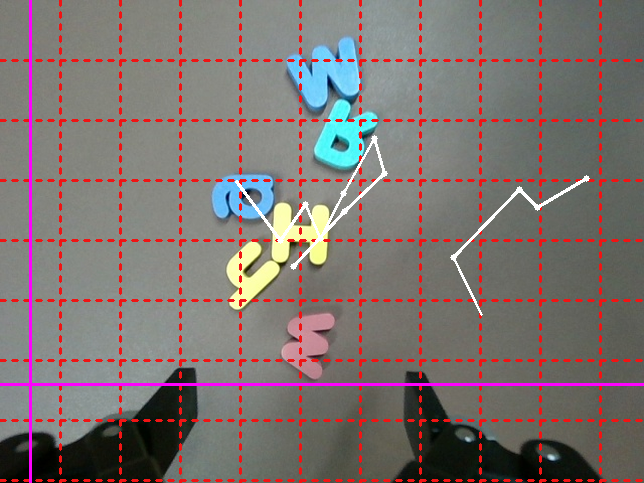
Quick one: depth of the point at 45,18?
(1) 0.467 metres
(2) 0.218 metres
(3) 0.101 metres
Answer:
2
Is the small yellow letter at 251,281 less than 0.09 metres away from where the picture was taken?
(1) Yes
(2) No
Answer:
2
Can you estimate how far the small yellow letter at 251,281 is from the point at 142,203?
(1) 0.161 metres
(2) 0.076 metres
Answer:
2
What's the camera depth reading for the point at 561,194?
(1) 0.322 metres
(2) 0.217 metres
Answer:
2
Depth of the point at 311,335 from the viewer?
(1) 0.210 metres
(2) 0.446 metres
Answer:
1
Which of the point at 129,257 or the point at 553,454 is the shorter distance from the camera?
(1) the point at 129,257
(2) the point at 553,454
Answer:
2
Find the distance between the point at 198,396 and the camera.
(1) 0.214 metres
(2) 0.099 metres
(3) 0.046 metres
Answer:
1
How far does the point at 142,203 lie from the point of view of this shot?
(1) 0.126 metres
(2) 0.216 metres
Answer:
2
